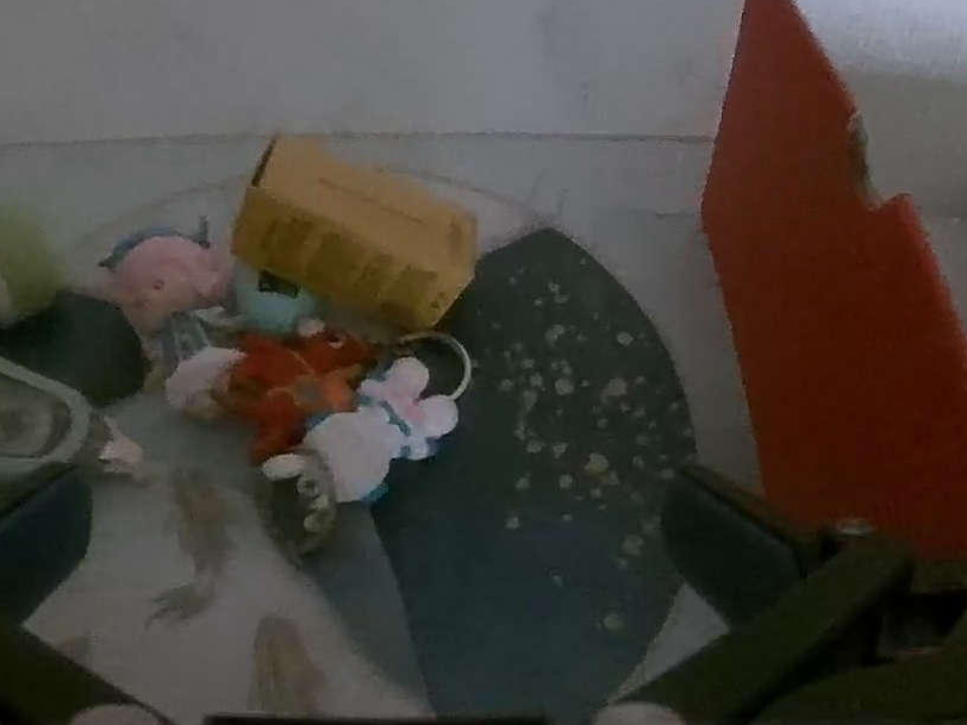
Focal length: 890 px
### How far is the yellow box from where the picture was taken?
approx. 0.252 m

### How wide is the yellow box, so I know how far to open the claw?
approx. 0.042 m

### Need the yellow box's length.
approx. 0.069 m

